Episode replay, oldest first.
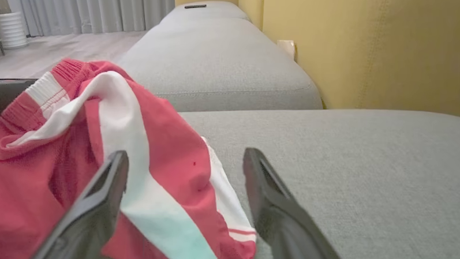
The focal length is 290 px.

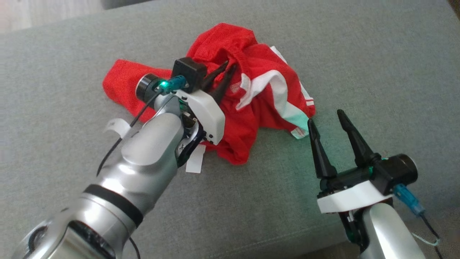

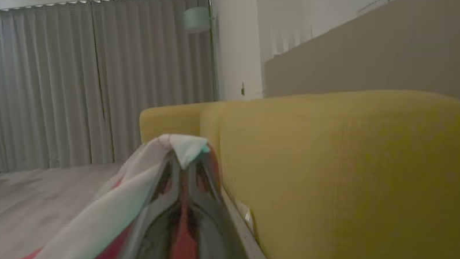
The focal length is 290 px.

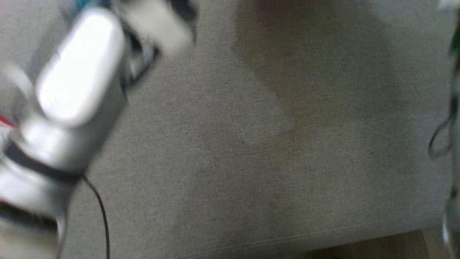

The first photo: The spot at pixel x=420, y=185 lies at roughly 29.0 cm from the camera.
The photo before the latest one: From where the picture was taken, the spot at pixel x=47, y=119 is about 336.9 cm away.
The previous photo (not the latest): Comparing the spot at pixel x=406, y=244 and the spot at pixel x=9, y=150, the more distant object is the spot at pixel x=9, y=150.
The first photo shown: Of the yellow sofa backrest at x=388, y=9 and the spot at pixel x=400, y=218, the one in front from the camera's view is the spot at pixel x=400, y=218.
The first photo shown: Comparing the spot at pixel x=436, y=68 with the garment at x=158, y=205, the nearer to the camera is the garment at x=158, y=205.
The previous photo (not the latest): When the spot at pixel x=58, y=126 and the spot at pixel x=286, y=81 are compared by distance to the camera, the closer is the spot at pixel x=286, y=81.
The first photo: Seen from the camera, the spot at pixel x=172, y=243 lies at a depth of 15.2 cm.
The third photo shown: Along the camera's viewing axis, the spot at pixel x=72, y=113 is 342.7 cm out.
